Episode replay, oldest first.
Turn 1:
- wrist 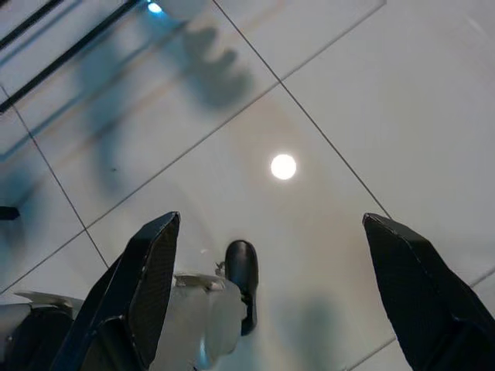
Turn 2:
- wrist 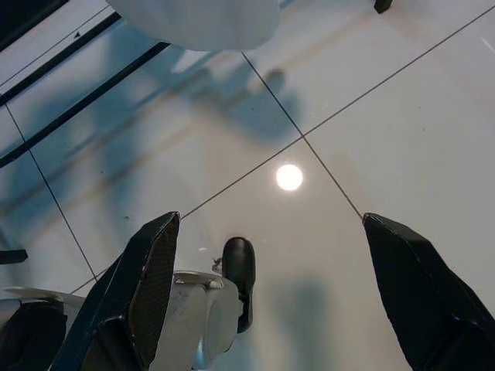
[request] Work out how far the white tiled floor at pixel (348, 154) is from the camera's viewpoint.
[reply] 63.0 centimetres
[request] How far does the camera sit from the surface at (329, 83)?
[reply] 66.2 centimetres
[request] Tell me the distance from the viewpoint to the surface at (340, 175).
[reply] 62.5 centimetres
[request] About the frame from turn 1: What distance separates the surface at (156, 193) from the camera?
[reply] 68.5 centimetres
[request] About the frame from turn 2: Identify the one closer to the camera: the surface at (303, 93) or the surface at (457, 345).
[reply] The surface at (457, 345)
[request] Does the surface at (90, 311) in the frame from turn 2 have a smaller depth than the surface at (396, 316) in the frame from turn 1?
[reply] Yes
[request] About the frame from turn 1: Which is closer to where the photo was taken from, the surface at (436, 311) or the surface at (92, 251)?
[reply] The surface at (436, 311)
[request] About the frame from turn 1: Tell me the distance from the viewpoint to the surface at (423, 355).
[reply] 7.7 centimetres
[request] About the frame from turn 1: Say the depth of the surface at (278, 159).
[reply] 65.7 centimetres
